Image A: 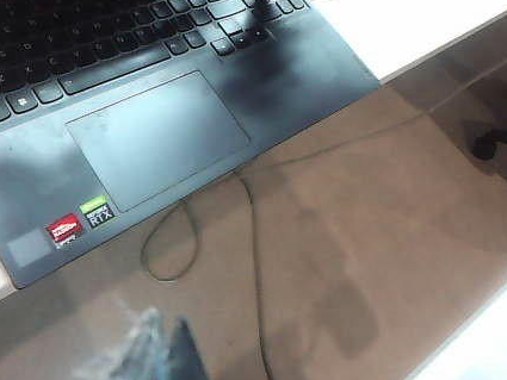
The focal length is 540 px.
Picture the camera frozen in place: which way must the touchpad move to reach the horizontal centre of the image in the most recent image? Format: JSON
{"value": "right"}
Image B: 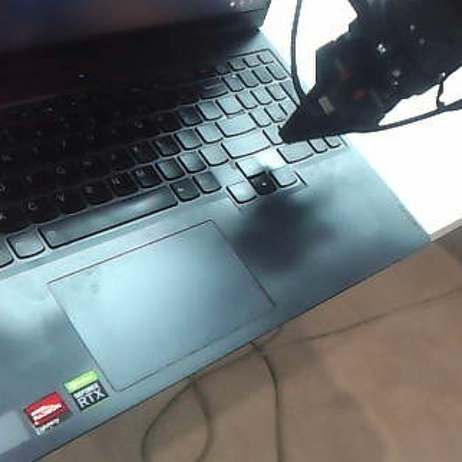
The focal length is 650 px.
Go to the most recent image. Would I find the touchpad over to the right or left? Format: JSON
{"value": "left"}
